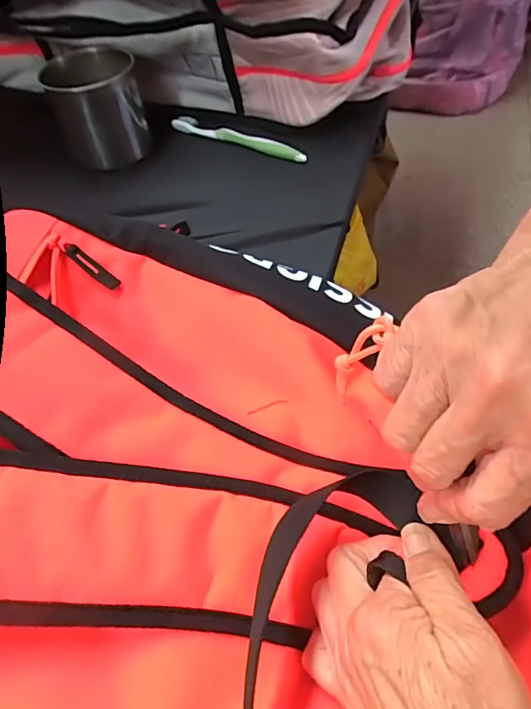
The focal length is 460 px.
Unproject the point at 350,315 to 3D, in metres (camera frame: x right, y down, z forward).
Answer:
(0.069, -0.032, 0.374)

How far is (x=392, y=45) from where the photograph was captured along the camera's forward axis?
563 mm

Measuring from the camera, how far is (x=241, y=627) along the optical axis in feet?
0.797

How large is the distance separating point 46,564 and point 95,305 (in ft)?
0.618

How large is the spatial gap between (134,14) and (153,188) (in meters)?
0.210

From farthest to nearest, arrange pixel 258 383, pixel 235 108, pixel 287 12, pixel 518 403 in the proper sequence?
pixel 235 108
pixel 287 12
pixel 258 383
pixel 518 403

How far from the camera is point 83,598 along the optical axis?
222 millimetres

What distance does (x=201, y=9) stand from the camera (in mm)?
498

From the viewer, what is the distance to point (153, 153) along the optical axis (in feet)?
1.842

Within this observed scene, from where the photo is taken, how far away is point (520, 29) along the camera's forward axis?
194.4 centimetres

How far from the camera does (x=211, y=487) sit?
26.6 centimetres

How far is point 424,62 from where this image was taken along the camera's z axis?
6.246 ft

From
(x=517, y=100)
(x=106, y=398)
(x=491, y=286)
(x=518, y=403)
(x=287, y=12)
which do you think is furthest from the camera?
(x=517, y=100)

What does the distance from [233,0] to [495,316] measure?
19.78 inches

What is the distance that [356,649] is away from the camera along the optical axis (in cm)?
20.0

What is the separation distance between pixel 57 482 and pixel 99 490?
22 mm

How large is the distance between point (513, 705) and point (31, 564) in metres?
0.211

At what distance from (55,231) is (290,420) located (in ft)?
0.744

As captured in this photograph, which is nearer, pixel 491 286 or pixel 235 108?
pixel 491 286

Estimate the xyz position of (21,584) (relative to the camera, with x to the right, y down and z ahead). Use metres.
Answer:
(-0.114, 0.108, 0.217)

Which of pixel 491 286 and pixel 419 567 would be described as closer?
pixel 491 286

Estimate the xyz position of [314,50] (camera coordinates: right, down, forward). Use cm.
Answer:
(4.9, -30.4, 46.2)

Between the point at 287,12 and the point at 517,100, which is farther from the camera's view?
the point at 517,100
